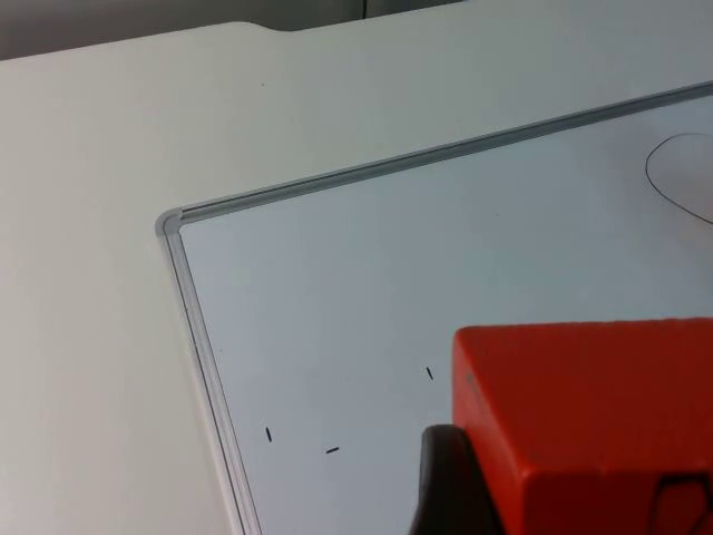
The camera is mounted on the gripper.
Of the surface at (294, 508) and the surface at (256, 161), the camera is farther from the surface at (256, 161).
In terms of distance to the camera, between the surface at (252, 361) and the surface at (677, 392) the larger belongs to the surface at (252, 361).
Relative to the camera, the surface at (25, 168) sits at a depth of 585 mm.
The actual distance between the surface at (294, 508) and the surface at (252, 361) is close to 109 mm.
The depth at the surface at (545, 372) is 106 mm.
The picture puts the surface at (343, 476) at a depth of 457 mm.
